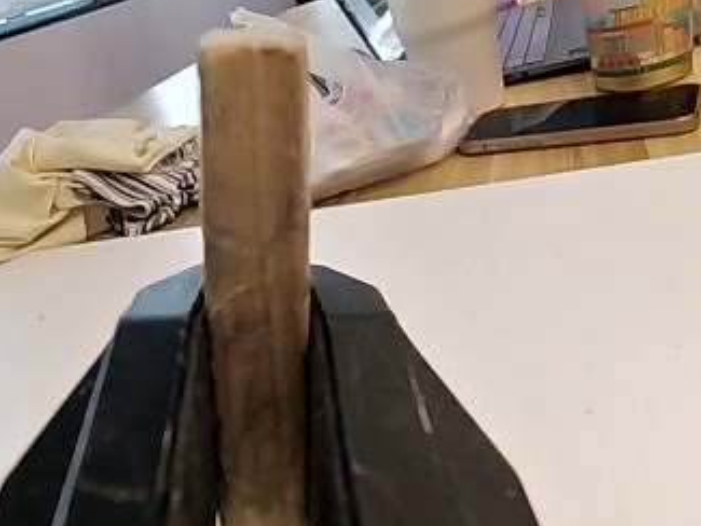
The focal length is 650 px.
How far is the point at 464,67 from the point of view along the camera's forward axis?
550mm

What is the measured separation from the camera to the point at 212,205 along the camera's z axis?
75 millimetres

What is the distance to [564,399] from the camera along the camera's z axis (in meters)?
0.225

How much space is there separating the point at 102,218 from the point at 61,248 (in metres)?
0.057

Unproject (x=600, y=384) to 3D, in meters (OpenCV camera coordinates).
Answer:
(0.080, 0.040, 0.228)

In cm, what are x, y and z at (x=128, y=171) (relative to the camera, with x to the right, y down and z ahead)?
(-19.1, -8.0, 54.3)

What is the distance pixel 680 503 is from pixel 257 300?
153 mm

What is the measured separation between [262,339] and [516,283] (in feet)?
0.750

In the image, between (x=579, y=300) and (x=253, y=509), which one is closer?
(x=253, y=509)

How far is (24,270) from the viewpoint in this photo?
472 millimetres

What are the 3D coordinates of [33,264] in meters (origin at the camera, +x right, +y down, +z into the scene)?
(-0.248, 0.001, 0.483)

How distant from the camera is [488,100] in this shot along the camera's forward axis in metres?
0.567

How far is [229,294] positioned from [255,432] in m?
0.018

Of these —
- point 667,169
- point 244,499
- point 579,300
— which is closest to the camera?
point 244,499

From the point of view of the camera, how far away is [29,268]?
474 mm

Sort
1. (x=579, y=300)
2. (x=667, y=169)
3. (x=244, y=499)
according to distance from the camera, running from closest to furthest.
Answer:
(x=244, y=499)
(x=579, y=300)
(x=667, y=169)

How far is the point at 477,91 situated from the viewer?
560mm

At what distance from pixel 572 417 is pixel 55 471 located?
0.188m

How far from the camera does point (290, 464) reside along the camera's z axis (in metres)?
0.081

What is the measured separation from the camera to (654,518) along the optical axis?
7.11 inches

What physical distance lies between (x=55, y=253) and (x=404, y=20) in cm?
33.9

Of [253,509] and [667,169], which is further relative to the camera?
[667,169]
